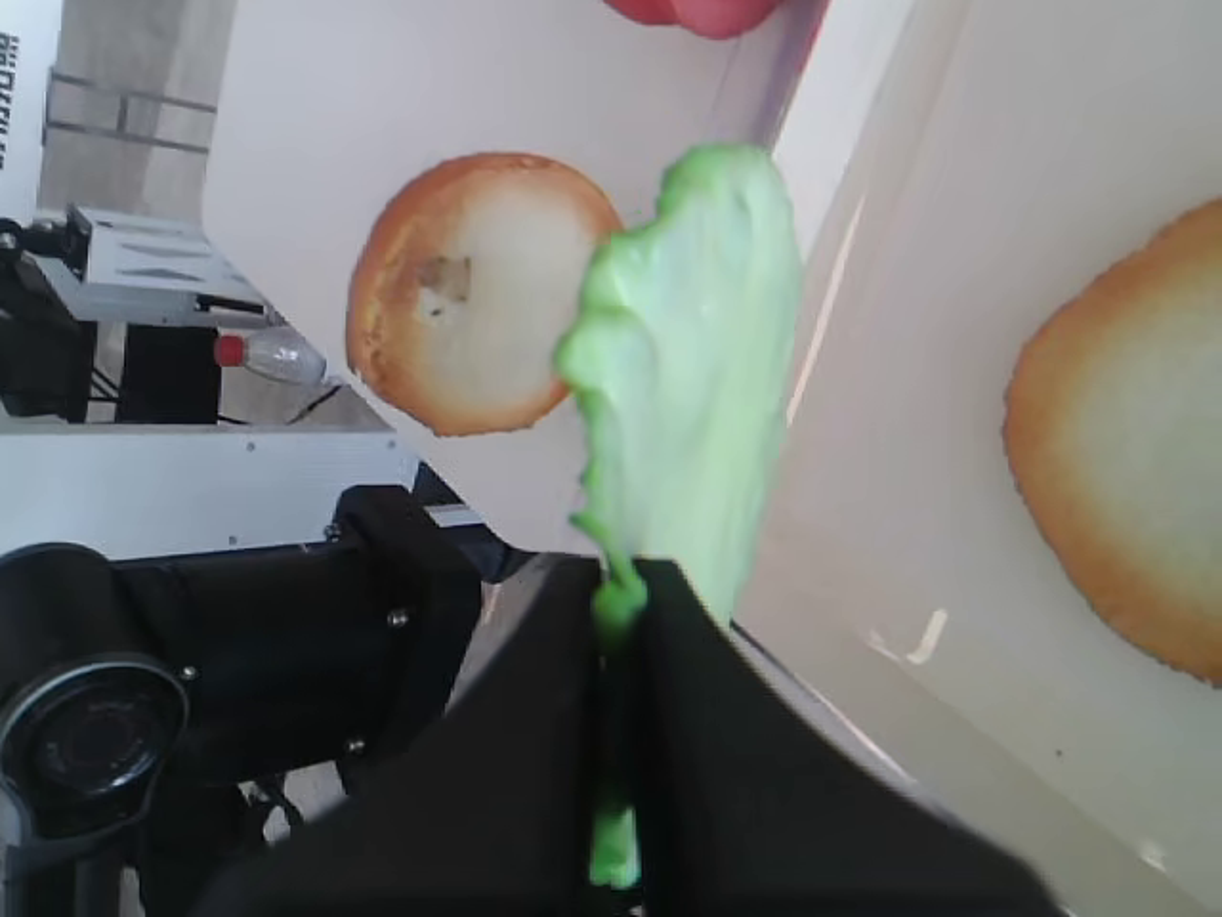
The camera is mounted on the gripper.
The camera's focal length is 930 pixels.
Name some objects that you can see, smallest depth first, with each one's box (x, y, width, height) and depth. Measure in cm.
round bread bun: [1004, 201, 218, 483]; 20.3 cm
white tray: [741, 0, 481, 917]; 23.5 cm
round bread bun: [348, 153, 273, 283]; 28.2 cm
white tray: [202, 0, 619, 550]; 50.5 cm
clear plastic bottle: [214, 325, 113, 61]; 104.3 cm

